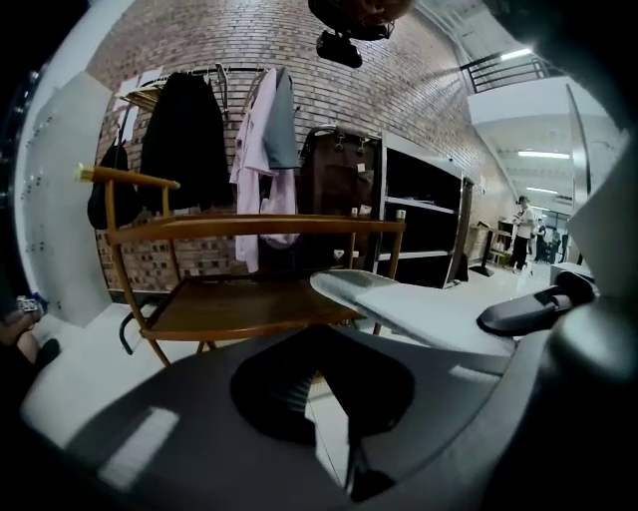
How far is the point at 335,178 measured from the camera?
1.889 feet

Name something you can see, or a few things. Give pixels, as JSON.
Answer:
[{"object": "slipper", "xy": [399, 298]}, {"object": "rack", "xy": [245, 69]}]

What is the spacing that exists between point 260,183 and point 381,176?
1.763 ft

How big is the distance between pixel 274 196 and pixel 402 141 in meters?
0.669

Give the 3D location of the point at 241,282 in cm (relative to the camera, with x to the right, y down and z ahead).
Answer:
(-27.7, 10.7, 50.1)

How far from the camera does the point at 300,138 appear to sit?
2.802 ft

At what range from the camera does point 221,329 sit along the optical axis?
0.877 ft

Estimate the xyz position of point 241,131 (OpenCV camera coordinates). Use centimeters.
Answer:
(-43.8, -69.2, 66.0)

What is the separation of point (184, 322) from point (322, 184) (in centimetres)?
65.2

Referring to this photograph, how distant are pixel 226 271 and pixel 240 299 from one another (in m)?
0.668

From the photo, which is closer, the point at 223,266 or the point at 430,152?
the point at 430,152

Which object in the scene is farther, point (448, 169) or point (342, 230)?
point (448, 169)

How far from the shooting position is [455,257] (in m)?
0.971

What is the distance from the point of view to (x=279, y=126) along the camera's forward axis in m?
0.429

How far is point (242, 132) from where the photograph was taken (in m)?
0.654

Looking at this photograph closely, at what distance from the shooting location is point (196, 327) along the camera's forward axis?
0.256 m

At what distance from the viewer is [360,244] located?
2.247ft

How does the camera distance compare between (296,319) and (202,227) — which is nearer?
(202,227)
